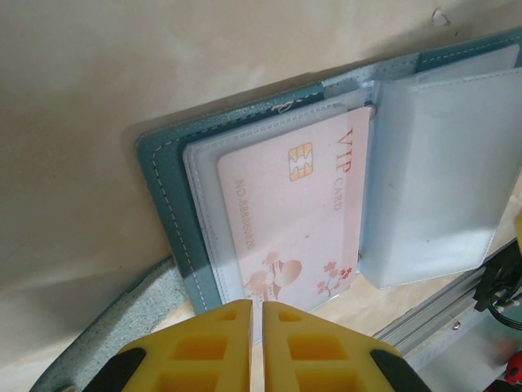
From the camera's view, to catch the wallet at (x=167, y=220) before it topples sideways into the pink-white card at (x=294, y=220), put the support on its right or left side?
right
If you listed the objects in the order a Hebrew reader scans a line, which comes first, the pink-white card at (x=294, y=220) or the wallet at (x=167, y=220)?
the pink-white card
